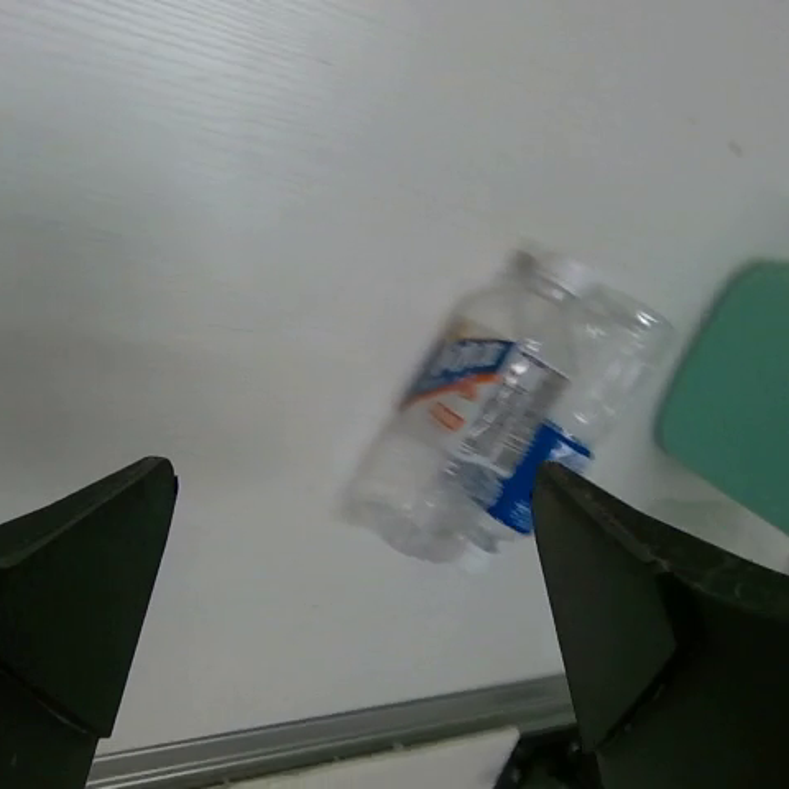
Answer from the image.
How far does the hand have to reach forward to get level with the blue label @ 551,444 (millimeters)?
approximately 154 millimetres
how far do I still have to push forward to be even with the mint-green bin @ 788,401
[millimeters]
approximately 198 millimetres
To get my fingers lined up with the mint-green bin @ 788,401, which way and how far do I move sideways (millimeters)?
289 millimetres to the right
